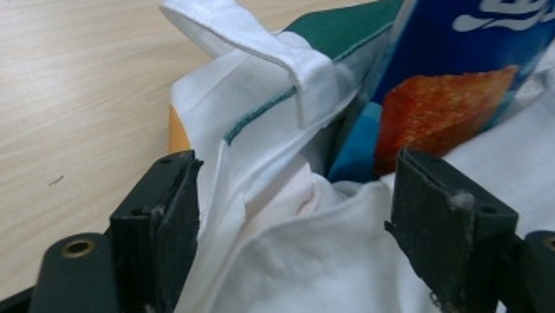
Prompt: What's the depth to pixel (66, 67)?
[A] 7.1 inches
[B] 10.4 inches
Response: B

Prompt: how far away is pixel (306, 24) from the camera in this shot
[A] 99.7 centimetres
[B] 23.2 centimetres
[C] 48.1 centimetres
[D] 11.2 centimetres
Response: B

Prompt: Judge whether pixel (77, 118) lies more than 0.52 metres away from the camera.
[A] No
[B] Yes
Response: A

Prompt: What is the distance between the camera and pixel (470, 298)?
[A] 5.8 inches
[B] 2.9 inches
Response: B

